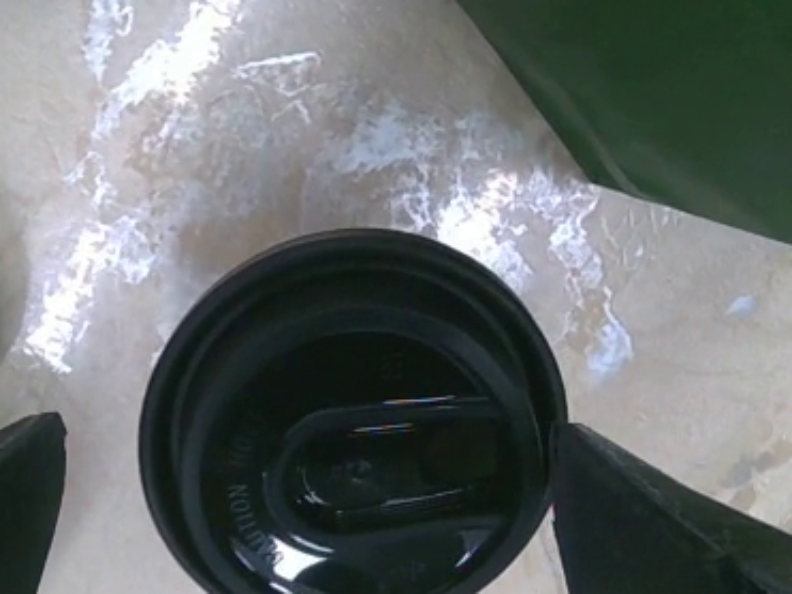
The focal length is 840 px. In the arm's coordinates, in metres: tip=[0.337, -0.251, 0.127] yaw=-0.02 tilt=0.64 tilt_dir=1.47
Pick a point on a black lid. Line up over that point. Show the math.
Black lid: at (353, 432)
Where the gripper would land: (302, 424)
Error right in the picture ≈ 0.009 m
Error up in the picture ≈ -0.002 m
Picture right, in the arm's axes = (cos(yaw), sin(yaw)) = (cos(-0.02), sin(-0.02)) = (1.000, -0.020)
Picture up, in the arm's axes = (-sin(yaw), cos(yaw)) = (0.020, 1.000)
Move = error right × picture right + error up × picture up = 0.009 × (1.000, -0.020) + (-0.002) × (0.020, 1.000) = (0.009, -0.002) m
New position = tip + move = (0.337, -0.251) + (0.009, -0.002) = (0.346, -0.253) m
Distance to move = √(0.009² + (-0.002)²) = 0.009 m
Lined up already (within 0.02 m)? 0.009 < 0.02, so yes
